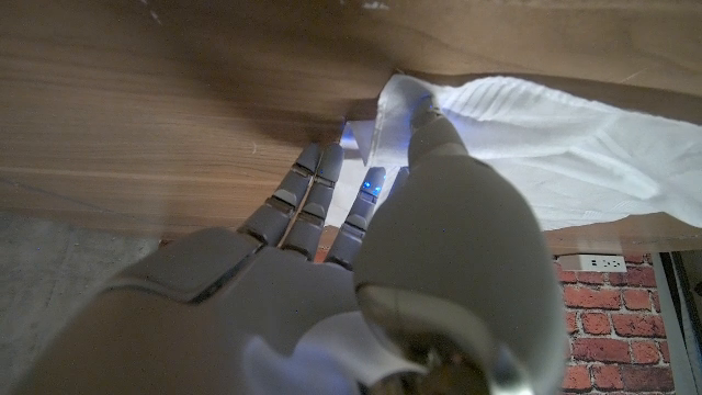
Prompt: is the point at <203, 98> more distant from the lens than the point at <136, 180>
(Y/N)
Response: N

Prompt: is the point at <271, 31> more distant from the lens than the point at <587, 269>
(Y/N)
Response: N

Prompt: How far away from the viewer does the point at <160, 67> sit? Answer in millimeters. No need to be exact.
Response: Approx. 117 mm

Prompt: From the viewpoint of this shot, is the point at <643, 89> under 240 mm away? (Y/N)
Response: Y

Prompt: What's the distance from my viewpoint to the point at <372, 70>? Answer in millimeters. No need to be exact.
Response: Approx. 114 mm

